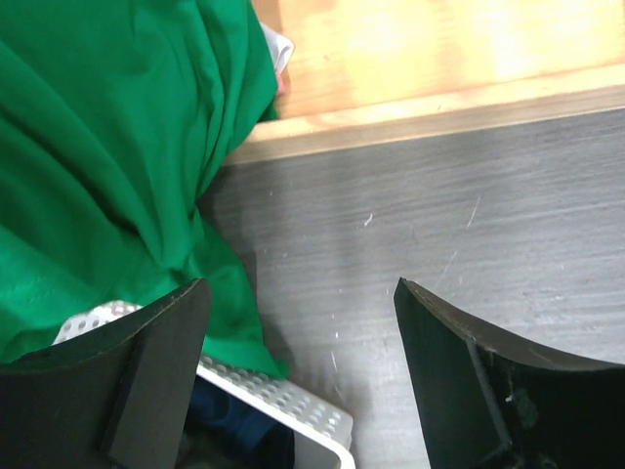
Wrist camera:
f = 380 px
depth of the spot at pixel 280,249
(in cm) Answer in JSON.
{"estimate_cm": 37.9}

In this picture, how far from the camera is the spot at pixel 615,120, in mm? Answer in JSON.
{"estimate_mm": 310}

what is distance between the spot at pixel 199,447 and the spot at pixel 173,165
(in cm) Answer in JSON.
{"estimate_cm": 20.6}

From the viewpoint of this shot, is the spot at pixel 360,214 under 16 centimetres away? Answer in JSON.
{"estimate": false}

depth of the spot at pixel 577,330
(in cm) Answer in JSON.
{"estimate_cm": 30.8}

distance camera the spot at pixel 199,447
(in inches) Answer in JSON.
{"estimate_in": 11.0}

